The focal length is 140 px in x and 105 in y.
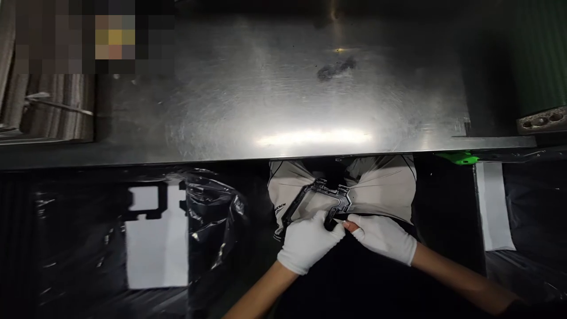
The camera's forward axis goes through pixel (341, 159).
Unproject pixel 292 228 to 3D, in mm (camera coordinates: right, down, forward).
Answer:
(-103, 193, 302)

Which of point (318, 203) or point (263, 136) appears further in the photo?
point (318, 203)

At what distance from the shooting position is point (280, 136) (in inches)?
10.76

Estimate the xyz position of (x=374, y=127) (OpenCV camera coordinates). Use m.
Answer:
(0.065, -0.080, 0.283)

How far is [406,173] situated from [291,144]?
0.332 m

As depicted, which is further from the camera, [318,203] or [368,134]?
[318,203]

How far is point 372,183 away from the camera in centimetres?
42.7

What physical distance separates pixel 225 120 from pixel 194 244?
41.7 cm

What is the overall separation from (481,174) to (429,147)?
1.786 ft

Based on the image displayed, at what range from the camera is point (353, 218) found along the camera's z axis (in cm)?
31.6

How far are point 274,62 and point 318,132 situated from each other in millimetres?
208

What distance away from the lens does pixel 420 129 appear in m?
0.287

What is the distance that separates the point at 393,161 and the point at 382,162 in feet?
0.095

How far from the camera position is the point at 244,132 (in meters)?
0.272

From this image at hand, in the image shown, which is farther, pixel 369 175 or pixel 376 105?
pixel 369 175

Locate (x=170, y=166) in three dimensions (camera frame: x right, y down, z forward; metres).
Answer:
(-0.438, 0.026, 0.370)

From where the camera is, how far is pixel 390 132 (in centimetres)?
28.4

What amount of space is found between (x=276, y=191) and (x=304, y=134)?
1.013ft

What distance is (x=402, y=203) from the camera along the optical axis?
410 mm

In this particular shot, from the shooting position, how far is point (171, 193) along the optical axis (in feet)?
1.638

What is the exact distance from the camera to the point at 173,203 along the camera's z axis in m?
0.490
